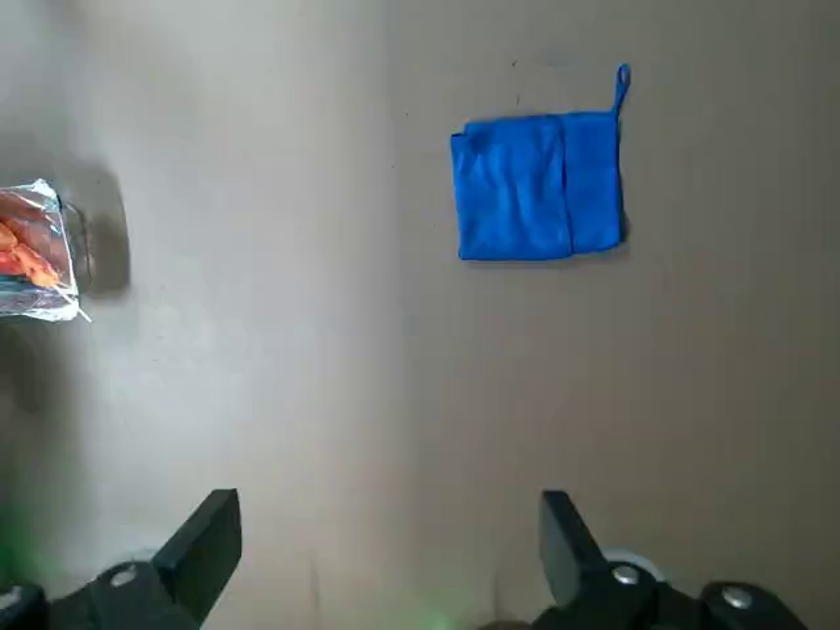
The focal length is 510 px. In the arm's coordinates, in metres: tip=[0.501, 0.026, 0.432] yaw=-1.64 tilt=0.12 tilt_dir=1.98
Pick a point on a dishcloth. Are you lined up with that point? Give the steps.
Dishcloth: at (540, 185)
Where the gripper would land: (455, 301)
Offset right in the image ≈ 0.089 m
Offset up in the image ≈ 0.123 m
Image right, in the arm's axes = (cos(yaw), sin(yaw)) = (cos(-1.64), sin(-1.64)) = (-0.069, -0.998)
Image up, in the arm's axes = (-sin(yaw), cos(yaw)) = (0.998, -0.069)
Move = offset right × image right + offset up × image up = 0.089 × (-0.069, -0.998) + 0.123 × (0.998, -0.069) = (0.117, -0.097) m
Target = tip + move = (0.501, 0.026) + (0.117, -0.097) = (0.618, -0.071) m
Length of the move = √(0.117² + (-0.097)²) = 0.152 m
Lined up (within 0.02 m)? 0.152 ≥ 0.02, so no
